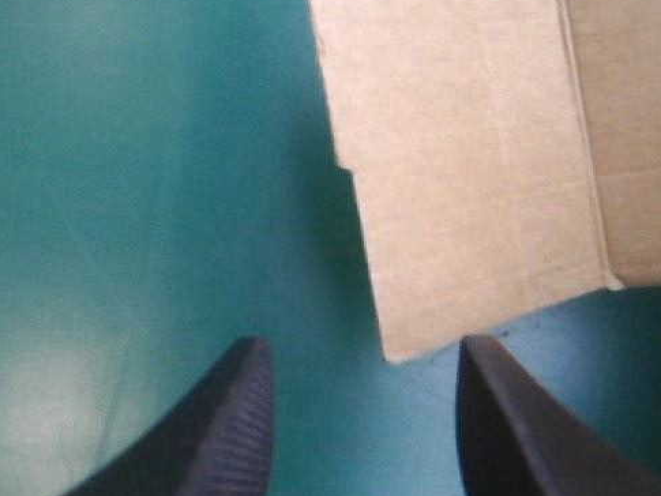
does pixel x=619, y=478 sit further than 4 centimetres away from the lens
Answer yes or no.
Yes.
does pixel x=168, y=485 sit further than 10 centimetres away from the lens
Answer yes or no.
No.
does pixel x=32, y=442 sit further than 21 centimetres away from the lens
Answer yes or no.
Yes.
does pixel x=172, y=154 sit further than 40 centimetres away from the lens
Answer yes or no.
No.
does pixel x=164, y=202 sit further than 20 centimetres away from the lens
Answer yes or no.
Yes.
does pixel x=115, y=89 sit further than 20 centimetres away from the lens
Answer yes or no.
Yes.
